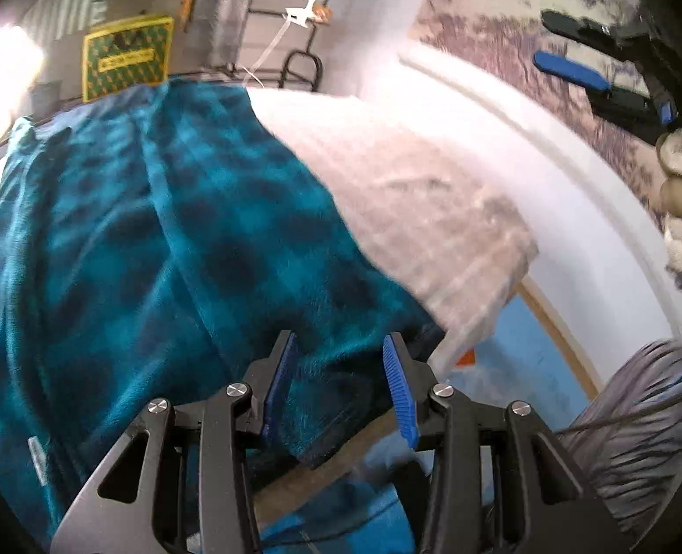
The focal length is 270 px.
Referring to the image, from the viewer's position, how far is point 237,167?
0.217 m

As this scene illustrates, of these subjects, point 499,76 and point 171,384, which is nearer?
point 171,384

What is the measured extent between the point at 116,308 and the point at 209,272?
0.233ft

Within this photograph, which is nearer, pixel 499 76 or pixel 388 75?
pixel 499 76

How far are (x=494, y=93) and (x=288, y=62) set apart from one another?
104.2 cm

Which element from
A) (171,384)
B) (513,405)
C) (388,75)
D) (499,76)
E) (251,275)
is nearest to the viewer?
(513,405)

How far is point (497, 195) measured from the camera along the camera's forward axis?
47.9 cm

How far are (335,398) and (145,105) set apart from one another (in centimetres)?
51.8

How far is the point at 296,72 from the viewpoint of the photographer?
1.133 meters

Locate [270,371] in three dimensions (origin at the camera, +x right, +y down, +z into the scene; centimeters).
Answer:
(-2.4, 3.3, 8.6)

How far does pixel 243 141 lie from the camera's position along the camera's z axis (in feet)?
0.834

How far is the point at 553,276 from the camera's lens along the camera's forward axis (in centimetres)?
79.6

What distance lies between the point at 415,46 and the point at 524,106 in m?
0.605

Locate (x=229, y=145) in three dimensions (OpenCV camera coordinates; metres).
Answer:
(-0.118, -0.139, 0.241)

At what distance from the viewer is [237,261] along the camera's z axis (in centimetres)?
16.2

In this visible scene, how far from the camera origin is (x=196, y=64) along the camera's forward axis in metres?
0.553

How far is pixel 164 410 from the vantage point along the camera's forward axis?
6.1 centimetres

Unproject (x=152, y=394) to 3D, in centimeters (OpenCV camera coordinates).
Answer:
(-9.3, 5.9, 9.8)

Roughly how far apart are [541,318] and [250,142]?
3.689 feet

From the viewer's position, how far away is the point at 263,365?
8.9 centimetres

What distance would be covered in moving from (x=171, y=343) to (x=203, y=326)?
21 mm

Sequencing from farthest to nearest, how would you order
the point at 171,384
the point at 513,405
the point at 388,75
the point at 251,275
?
the point at 388,75, the point at 251,275, the point at 171,384, the point at 513,405

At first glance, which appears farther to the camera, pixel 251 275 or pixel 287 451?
pixel 251 275
